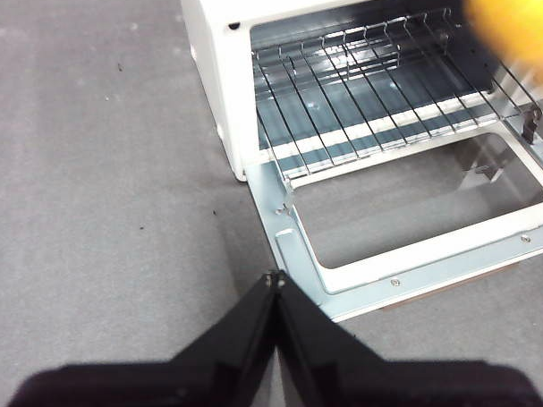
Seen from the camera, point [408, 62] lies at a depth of 19 inches.
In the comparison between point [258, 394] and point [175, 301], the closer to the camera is point [258, 394].
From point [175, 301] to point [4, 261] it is 7 inches.
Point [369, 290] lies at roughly 12 inches from the camera.
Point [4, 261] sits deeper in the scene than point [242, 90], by 3 inches.
